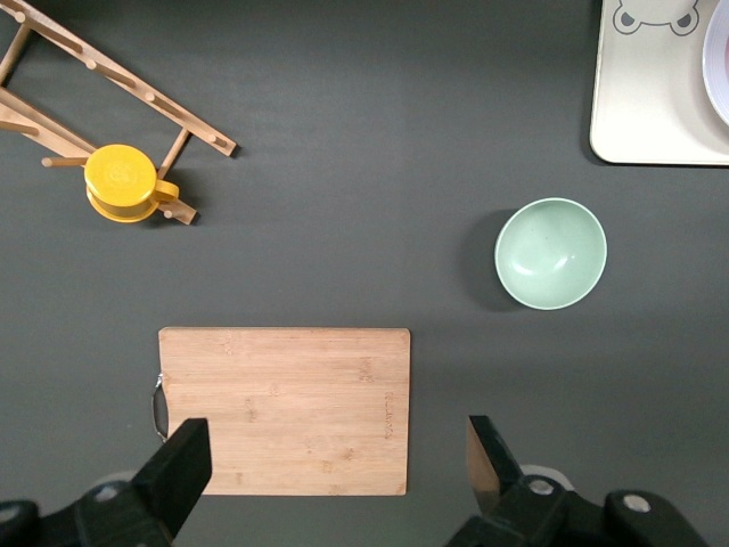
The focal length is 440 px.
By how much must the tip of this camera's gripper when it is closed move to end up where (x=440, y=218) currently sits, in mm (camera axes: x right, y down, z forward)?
(104, -140, 410)

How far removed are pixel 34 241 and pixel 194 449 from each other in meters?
0.587

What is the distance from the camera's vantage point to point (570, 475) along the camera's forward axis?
631 mm

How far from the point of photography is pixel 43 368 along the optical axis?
597 mm

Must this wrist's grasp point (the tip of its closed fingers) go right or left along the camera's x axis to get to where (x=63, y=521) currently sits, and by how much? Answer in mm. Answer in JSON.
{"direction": "left", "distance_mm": 61}

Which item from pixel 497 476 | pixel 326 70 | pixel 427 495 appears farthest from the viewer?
pixel 427 495

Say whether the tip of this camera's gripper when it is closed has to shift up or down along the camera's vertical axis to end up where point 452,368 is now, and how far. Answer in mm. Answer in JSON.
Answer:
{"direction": "down", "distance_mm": 61}

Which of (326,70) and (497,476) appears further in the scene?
(326,70)

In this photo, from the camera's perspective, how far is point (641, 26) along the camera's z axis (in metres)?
0.542

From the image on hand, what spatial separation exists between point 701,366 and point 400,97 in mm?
551

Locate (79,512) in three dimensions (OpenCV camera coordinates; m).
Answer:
(-0.065, 0.053, 0.099)

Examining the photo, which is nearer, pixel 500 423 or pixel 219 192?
pixel 219 192

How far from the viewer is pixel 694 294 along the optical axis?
0.593m

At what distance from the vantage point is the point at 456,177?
56.7cm

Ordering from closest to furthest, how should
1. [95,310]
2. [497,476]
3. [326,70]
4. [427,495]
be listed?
[497,476] → [326,70] → [95,310] → [427,495]

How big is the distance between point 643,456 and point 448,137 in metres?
0.528

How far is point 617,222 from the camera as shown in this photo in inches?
22.76

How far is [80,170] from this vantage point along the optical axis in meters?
0.559

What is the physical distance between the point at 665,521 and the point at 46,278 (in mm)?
692

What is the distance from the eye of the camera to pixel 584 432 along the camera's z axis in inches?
24.45

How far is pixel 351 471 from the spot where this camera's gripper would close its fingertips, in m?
0.495

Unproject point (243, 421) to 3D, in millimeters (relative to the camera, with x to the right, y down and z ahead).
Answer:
(-170, 195, 600)

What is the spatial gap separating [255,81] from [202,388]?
404 millimetres

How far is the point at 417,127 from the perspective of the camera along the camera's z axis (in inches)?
21.94

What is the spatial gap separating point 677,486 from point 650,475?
43mm

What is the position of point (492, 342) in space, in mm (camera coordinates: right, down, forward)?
(170, 87, 600)

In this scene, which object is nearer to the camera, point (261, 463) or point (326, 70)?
point (326, 70)
